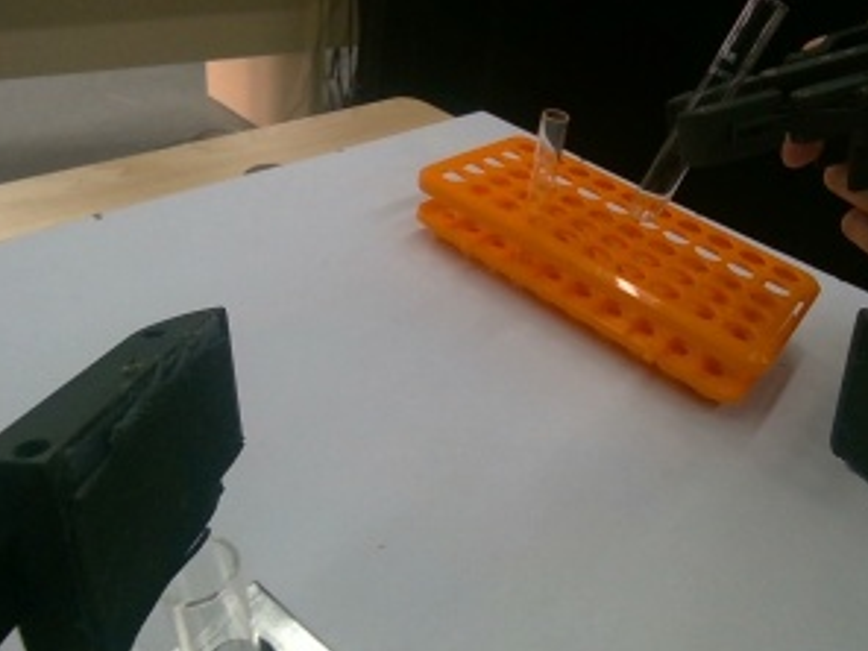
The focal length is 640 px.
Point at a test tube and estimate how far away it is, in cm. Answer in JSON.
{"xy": [763, 10], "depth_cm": 24.4}
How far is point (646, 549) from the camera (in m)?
0.276
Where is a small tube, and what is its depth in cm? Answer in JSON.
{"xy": [552, 121], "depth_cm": 35.2}
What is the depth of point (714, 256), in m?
0.405
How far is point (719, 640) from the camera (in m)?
0.249
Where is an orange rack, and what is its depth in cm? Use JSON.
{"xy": [681, 291], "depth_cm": 35.8}
